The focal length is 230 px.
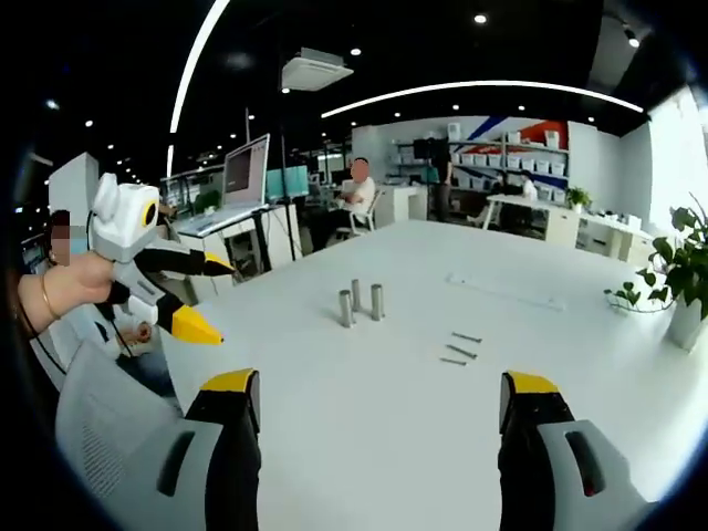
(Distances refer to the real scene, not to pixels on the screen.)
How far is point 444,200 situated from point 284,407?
165.42 inches

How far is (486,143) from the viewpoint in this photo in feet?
12.667

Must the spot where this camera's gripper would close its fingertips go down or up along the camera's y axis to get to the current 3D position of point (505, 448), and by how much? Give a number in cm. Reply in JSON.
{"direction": "down", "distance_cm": 2.5}

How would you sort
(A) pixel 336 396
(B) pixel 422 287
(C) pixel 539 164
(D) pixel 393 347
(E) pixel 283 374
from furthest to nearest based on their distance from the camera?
(C) pixel 539 164, (B) pixel 422 287, (D) pixel 393 347, (E) pixel 283 374, (A) pixel 336 396

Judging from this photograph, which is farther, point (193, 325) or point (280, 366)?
point (280, 366)

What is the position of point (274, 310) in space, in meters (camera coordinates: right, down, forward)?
(-0.209, 0.088, 0.487)

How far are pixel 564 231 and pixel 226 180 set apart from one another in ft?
10.175

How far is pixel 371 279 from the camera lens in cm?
61.8

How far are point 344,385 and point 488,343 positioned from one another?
0.237 m

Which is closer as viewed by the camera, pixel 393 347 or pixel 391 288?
pixel 393 347

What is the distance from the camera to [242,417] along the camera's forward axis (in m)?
0.086

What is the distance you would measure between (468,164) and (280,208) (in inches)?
156.90

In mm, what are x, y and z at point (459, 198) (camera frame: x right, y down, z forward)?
(1897, -1513, 4517)

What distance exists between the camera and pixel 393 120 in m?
4.881

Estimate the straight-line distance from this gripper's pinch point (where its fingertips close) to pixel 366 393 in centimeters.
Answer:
17.9

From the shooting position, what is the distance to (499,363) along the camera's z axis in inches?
11.50

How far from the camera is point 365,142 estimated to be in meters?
5.519

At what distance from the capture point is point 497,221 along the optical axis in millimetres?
3508

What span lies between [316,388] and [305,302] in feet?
0.856

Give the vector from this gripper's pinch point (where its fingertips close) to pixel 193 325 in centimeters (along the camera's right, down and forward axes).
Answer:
(-15.2, -1.5, 2.7)

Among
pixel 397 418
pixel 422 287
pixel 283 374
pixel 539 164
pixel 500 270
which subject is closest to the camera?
pixel 397 418

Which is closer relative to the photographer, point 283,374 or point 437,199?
point 283,374

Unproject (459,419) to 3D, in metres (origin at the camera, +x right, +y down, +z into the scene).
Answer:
(0.105, 0.174, 0.219)

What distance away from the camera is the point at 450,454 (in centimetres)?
17.8

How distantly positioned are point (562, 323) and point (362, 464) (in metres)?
0.436

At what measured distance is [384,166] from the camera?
546.1 cm

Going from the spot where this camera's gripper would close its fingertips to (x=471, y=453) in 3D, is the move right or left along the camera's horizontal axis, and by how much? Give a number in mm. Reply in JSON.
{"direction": "right", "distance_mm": 104}
